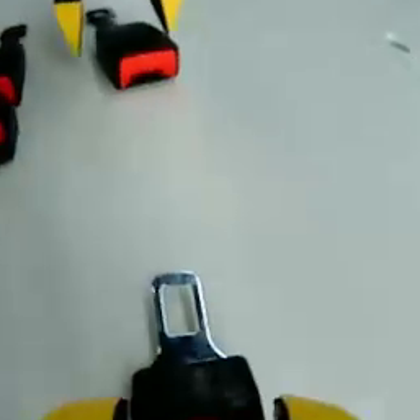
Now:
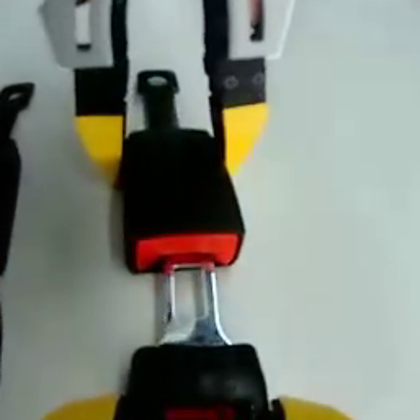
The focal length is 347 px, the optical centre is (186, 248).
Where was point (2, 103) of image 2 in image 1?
[6, 35]
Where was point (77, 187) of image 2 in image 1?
[63, 66]
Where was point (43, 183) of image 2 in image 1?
[40, 68]
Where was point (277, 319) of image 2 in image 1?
[197, 110]
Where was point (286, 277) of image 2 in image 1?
[202, 91]
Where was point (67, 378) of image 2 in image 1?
[61, 147]
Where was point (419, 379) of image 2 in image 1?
[319, 149]
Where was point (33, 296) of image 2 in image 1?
[38, 115]
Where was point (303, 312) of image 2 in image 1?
[215, 107]
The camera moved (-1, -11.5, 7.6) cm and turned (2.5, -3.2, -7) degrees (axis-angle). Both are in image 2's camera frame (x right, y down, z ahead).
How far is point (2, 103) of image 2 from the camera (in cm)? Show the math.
Match in image 1: (6, 35)
Lens distortion: too large to triangulate
Estimated depth: about 20.0 cm
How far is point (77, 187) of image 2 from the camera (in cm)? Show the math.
Match in image 1: (63, 66)
Lens distortion: too large to triangulate
Estimated depth: about 17.6 cm
